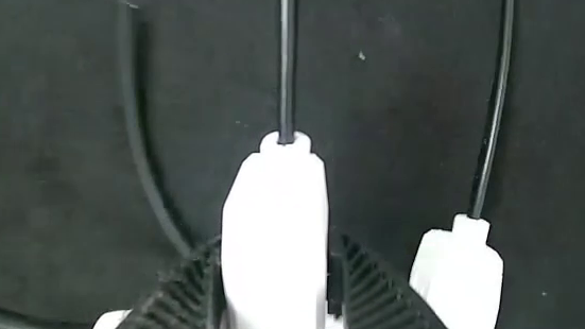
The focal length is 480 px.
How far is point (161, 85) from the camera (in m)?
0.164
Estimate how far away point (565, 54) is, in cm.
16.2
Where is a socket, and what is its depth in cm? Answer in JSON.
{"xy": [275, 224], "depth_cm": 10.5}
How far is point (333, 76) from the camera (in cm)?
16.4
